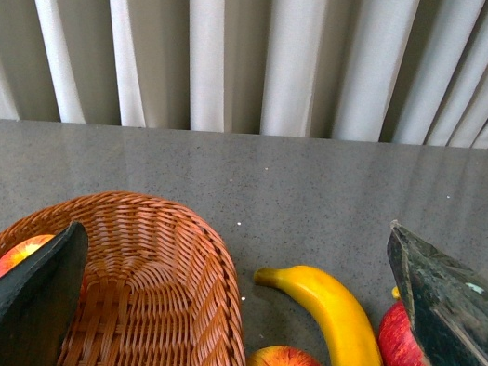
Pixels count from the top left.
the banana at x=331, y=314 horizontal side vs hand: right
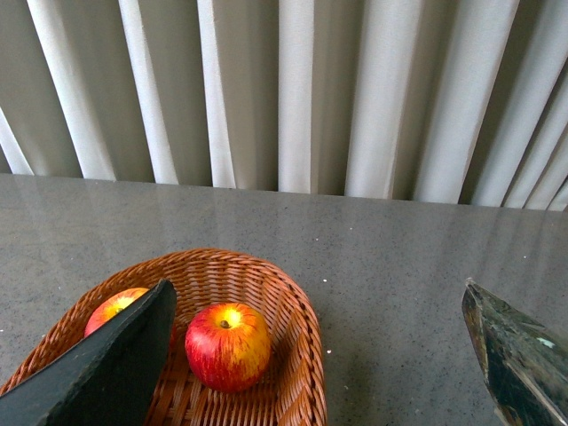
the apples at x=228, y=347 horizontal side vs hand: left
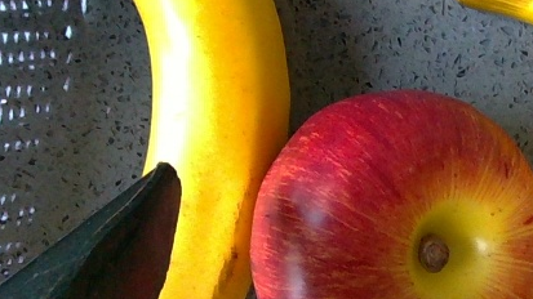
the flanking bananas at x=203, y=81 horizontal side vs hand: left
